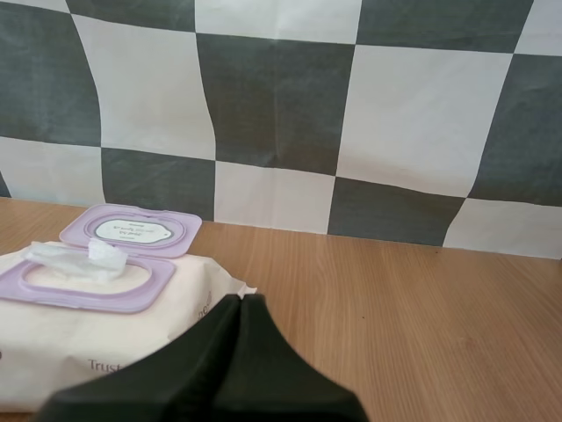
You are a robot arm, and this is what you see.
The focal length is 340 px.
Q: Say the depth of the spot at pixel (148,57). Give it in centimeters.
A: about 37.1 cm
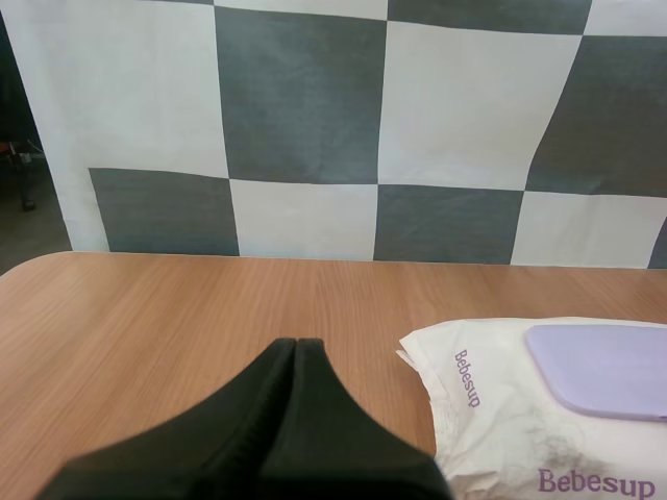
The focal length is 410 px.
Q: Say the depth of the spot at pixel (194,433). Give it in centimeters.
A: about 6.3 cm
